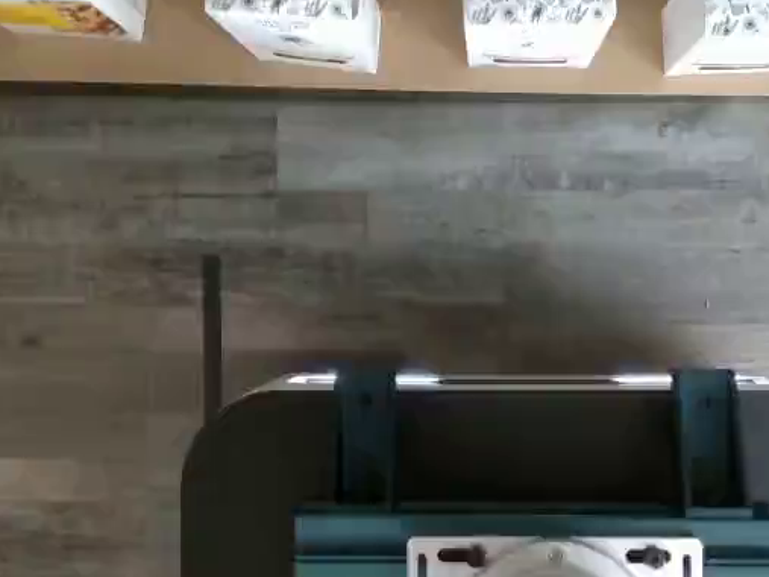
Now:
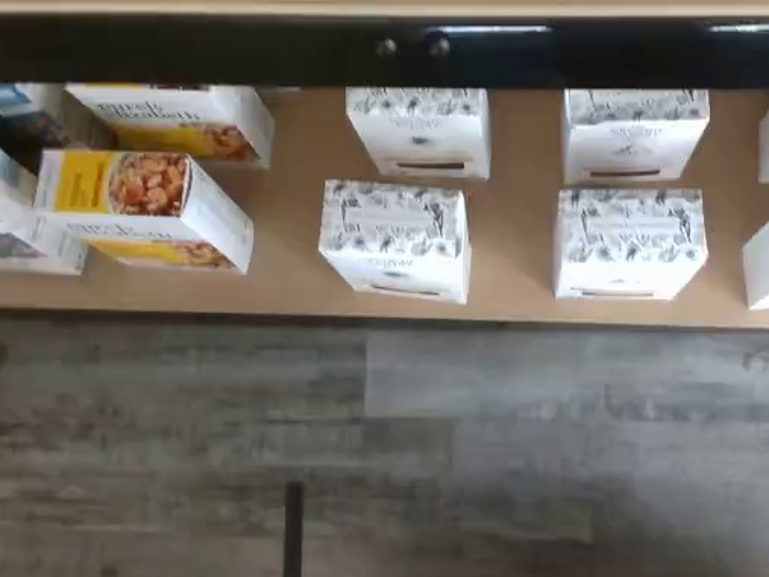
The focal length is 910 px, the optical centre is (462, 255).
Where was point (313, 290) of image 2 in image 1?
[215, 60]
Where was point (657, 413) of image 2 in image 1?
[571, 182]
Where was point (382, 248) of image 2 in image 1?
[274, 8]
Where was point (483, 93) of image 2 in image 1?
out of view
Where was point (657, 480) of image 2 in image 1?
[568, 247]
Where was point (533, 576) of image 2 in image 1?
[447, 338]
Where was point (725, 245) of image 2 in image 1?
[646, 8]
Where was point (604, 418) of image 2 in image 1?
[518, 188]
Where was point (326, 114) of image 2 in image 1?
out of view
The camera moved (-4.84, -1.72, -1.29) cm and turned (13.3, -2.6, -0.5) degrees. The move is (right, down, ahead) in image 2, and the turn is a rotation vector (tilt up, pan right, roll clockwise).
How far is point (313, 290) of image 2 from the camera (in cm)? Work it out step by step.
In image 1: (215, 60)
Lens distortion: small
With the camera's turn undone = (215, 60) rotated by (-13.3, 2.6, 0.5) degrees = (265, 273)
Disparity in x = 265 - 313 = -48 px
Pixels from centre = 265 - 462 = -197 px
Depth = (focal length · move right - pixels from centre · move ahead) / disparity = (910 · (-4.84) - (-197) · (-1.29)) / (-48) = (-4404.4 - 254.13) / (-48) = -4658.53 / (-48) = 97.1 cm
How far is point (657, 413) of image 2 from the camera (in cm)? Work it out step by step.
In image 1: (571, 182)
Lens distortion: small
With the camera's turn undone = (571, 182) rotated by (-13.3, 2.6, 0.5) degrees = (614, 396)
Disparity in x = 614 - 657 = -43 px
Pixels from centre = 614 - 462 = 152 px
Depth = (focal length · move right - pixels from centre · move ahead) / disparity = (910 · (-4.84) - 152 · (-1.29)) / (-43) = (-4404.4 - (-196.08)) / (-43) = -4208.32 / (-43) = 97.9 cm
